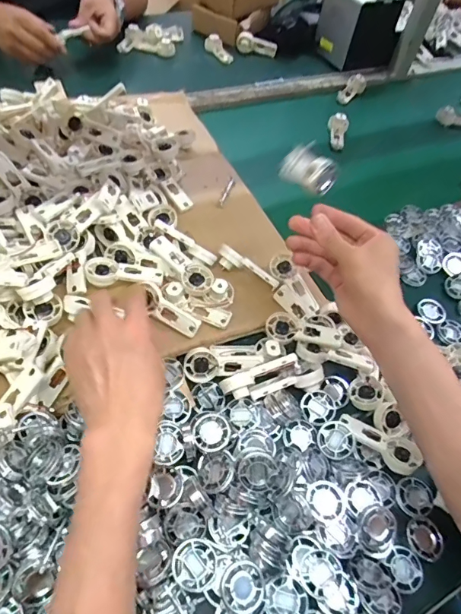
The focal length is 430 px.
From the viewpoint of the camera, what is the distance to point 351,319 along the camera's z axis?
45.8cm

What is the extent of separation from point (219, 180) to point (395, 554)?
1.860 ft

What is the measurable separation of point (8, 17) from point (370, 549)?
3.283 feet

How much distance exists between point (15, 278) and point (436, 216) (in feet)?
2.145

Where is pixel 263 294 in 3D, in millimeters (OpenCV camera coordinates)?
(45, -17, 579)

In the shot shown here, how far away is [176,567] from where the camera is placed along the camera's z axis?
382mm

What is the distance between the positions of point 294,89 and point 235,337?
656mm

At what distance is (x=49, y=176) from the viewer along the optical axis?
0.562 metres

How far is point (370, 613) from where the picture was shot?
39.1 cm

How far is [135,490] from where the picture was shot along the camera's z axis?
1.121 ft

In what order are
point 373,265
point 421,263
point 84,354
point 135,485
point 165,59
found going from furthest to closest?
point 165,59, point 421,263, point 373,265, point 84,354, point 135,485

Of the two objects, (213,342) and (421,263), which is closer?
(213,342)

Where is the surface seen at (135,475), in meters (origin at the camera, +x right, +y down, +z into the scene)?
(-0.076, 0.135, 0.344)

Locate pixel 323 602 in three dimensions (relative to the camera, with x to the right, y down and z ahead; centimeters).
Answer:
(8.5, 27.1, 39.5)

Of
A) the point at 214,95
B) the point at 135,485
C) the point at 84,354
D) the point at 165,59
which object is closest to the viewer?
the point at 135,485

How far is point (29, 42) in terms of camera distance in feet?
2.650

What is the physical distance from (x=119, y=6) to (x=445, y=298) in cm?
85.7

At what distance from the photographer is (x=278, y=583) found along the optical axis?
397 mm

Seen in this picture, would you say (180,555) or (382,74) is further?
(382,74)

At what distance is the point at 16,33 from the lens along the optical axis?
79.7 cm

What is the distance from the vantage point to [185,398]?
482 mm

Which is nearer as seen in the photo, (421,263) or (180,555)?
(180,555)

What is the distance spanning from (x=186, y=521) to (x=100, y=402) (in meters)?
0.148
